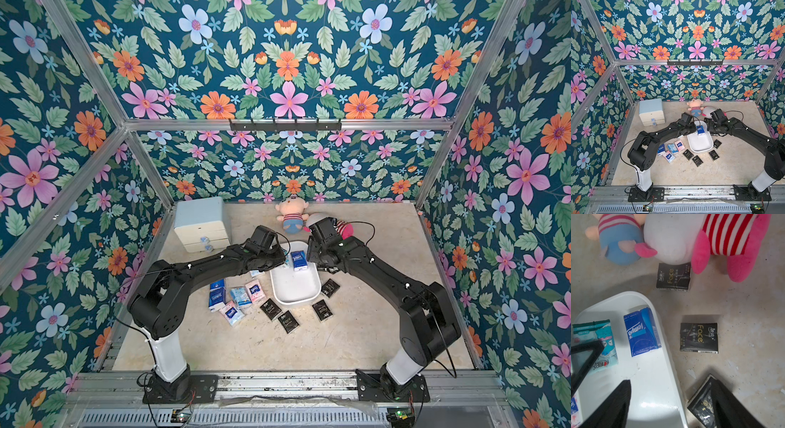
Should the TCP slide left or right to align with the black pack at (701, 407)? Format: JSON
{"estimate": "right"}
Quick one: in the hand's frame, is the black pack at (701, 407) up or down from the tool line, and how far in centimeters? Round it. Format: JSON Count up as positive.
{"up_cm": -11}
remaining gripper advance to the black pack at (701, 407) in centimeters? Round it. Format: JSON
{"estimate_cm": 5}
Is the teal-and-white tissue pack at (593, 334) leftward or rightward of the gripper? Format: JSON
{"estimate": "left"}
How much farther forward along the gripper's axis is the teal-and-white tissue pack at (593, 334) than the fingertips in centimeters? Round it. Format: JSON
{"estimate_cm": 9}
